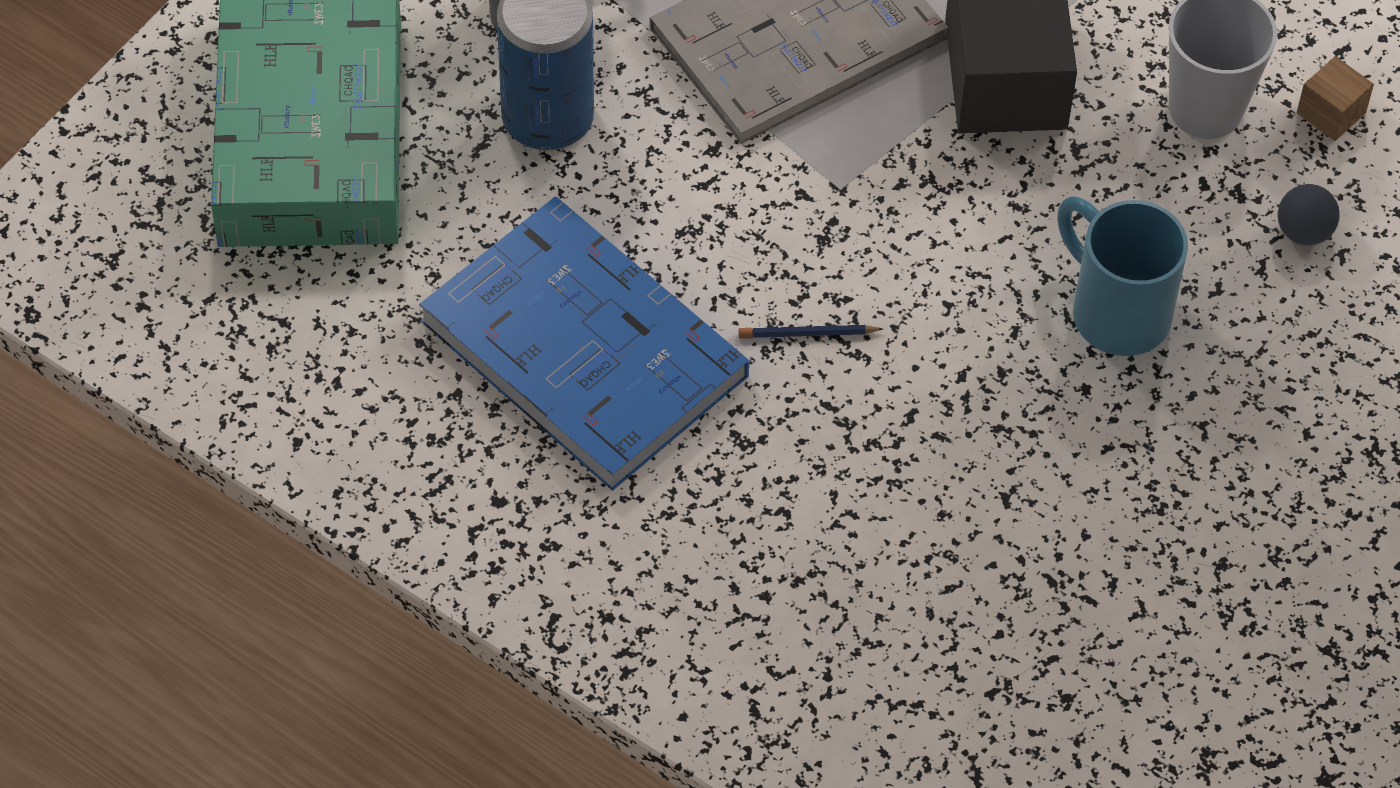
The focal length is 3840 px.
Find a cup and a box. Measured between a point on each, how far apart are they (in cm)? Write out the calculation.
Cup: at (1216, 62), depth ≈ 274.3 cm
Box: at (307, 123), depth ≈ 266.4 cm
Difference across the image ≈ 64.3 cm
Depth difference = 274.3 - 266.4 = 7.9 cm
Straight-line distance = √(difference across the image² + depth difference²) = √(64.3² + 7.9²) = 64.8 cm
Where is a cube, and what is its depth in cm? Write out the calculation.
Location: (1335, 98)
Opposite edges: (1315, 125), (1355, 70)
Size in pixels = √((1355 - 1315)² + (125 - 70)²) = 68 px
Real size ≈ 4.8 cm
Distance from the camera = focal length · real size / size in pixels = 3840 · 4.8 / 68 = 271.1 cm
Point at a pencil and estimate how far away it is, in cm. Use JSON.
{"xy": [806, 331], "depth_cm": 263.4}
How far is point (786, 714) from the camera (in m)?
2.485
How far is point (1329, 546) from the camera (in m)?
2.558
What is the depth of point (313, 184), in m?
2.637
